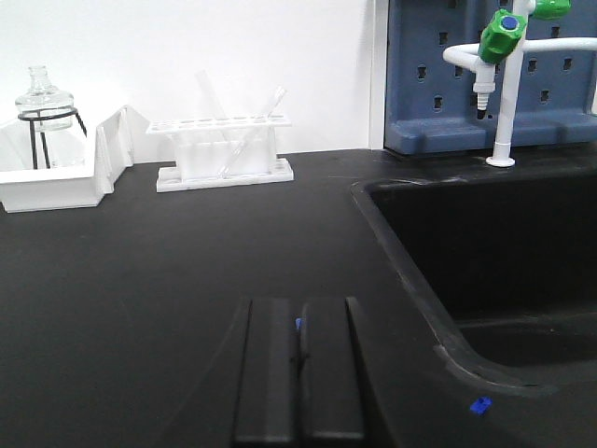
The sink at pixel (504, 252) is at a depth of 30.0 inches.
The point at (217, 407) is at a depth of 3.1 inches.
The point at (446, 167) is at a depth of 30.1 inches.
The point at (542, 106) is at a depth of 34.5 inches.
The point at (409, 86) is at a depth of 33.1 inches.
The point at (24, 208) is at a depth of 26.5 inches.
